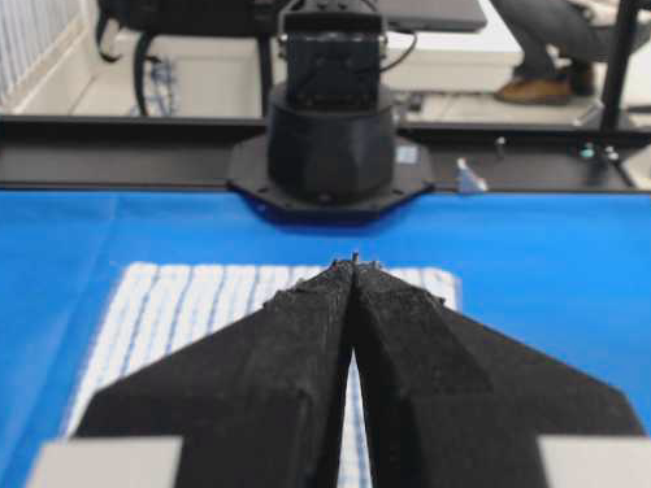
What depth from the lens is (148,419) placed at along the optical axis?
0.253 ft

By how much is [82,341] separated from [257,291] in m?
0.146

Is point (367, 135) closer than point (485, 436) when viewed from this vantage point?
No

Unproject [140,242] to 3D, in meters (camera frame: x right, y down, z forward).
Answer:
(-0.169, -0.002, 0.757)

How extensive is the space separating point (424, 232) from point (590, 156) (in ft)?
0.898

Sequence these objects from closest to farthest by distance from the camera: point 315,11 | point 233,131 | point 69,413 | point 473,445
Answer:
point 473,445, point 69,413, point 315,11, point 233,131

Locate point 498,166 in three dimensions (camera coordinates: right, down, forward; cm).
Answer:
(18.9, -8.5, 90.8)

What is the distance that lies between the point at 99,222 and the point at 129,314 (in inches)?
6.45

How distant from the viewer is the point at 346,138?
749 millimetres

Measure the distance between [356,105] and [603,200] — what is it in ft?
0.925

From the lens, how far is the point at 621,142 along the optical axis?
962mm

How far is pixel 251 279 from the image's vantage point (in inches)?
27.66

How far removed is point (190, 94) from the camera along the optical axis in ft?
5.155

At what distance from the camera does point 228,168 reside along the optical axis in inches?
35.07

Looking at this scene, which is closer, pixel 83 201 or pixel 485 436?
pixel 485 436

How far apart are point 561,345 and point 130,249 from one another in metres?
0.381

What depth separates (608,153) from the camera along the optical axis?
0.941 meters

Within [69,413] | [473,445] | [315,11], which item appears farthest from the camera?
[315,11]

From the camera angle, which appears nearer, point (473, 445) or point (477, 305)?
point (473, 445)

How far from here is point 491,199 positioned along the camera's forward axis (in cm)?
84.2

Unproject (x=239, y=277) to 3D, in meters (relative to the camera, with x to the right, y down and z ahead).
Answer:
(-0.073, 0.028, 0.706)

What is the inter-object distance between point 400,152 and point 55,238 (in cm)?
36.8

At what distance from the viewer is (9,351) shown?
0.615 meters
